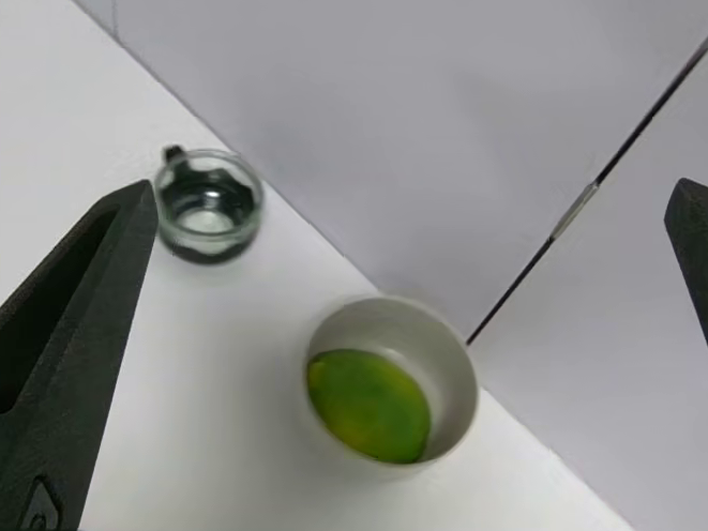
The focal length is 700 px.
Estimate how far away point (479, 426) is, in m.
0.513
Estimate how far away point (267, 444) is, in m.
0.463
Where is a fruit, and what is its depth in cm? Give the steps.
Position in the image: (370, 403)
Opposite edges: (307, 379), (429, 428)
Size in the image = √((429 − 307)² + (428 − 379)²) = 131 px
Physical size ≈ 9.2 cm
Depth = focal length × physical size ÷ size in the image = 700 × 9.2 ÷ 131 = 49.2 cm
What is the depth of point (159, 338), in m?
0.489
